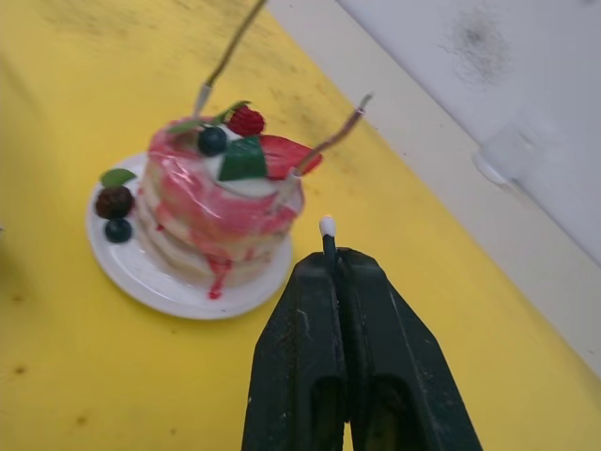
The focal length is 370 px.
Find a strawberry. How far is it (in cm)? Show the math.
Location: (247, 122)
Edges: (233, 114), (261, 131)
Size in the image = sqrt((261 - 233)^2 + (131 - 114)^2) = 33 px
Real size: about 1.6 cm
Depth = focal length * real size / size in the image = 370 * 1.6 / 33 = 17.9 cm
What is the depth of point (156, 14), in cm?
35.8
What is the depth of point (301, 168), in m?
0.179
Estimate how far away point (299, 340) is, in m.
0.064
